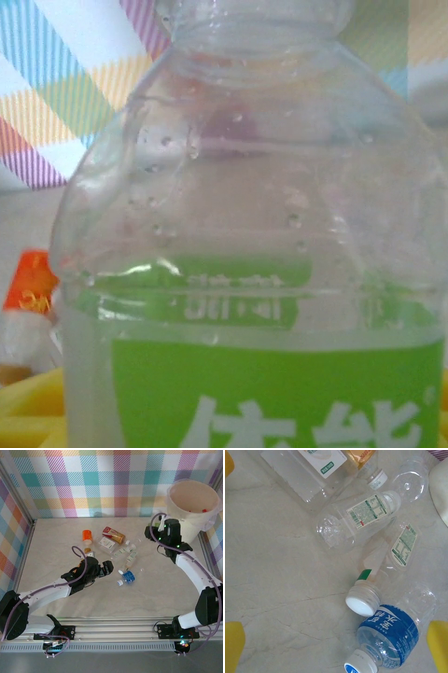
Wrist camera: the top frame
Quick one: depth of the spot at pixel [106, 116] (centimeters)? 49.1 centimeters, roughly.
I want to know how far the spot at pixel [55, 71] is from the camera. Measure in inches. The depth is 17.5 inches.
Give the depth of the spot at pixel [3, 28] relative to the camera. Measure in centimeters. It's about 40.8 centimeters away.
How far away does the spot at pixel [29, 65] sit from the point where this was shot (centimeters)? About 44.4 centimeters from the camera.
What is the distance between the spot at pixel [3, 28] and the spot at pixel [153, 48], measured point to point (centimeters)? Close to 16.8 centimeters.
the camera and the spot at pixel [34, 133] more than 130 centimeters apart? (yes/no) no
